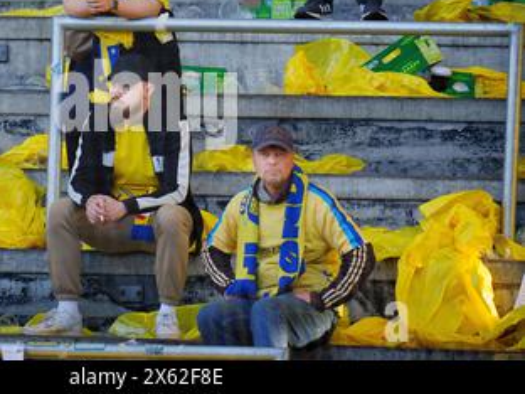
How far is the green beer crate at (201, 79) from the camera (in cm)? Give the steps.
Edges: (182, 69), (227, 72)
True size ≈ 19.6 cm
Apparent size = √((227 − 182)² + (72 − 69)²) = 45 px
Focal length ≈ 4080 px
Distance = focal length × true size / apparent size = 4080 × 19.6 / 45 = 1777.1 cm
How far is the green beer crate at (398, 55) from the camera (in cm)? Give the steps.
Edges: (366, 61), (441, 61)
True size ≈ 32.9 cm
Apparent size = 441 − 366 = 75 px
Distance = focal length × true size / apparent size = 4080 × 32.9 / 75 = 1789.8 cm
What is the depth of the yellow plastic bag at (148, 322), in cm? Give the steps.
Edges: (108, 330), (199, 333)
True size ≈ 33.7 cm
Apparent size = √((199 − 108)² + (333 − 330)²) = 91 px
Distance = focal length × true size / apparent size = 4080 × 33.7 / 91 = 1510.9 cm
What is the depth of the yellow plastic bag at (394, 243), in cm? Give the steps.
Edges: (360, 229), (420, 229)
True size ≈ 22.8 cm
Apparent size = 420 − 360 = 60 px
Distance = focal length × true size / apparent size = 4080 × 22.8 / 60 = 1550.4 cm
